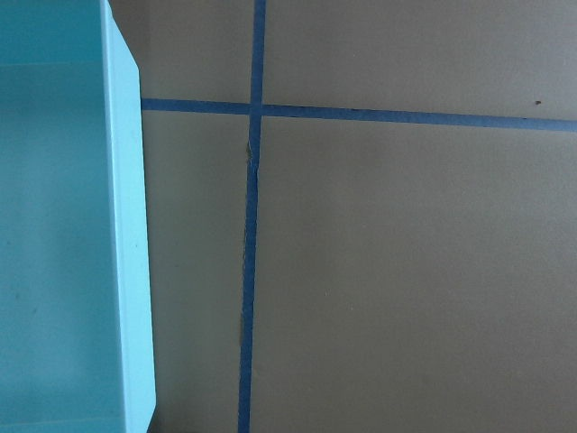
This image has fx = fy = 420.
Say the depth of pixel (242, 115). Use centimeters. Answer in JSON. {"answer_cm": 36.8}
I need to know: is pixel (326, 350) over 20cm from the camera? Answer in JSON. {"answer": true}
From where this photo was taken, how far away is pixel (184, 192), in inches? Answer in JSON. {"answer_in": 14.3}
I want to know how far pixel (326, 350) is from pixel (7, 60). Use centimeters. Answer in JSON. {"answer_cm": 36.7}
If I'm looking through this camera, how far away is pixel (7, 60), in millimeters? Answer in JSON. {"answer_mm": 346}
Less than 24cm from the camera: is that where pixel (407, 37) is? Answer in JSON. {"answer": false}
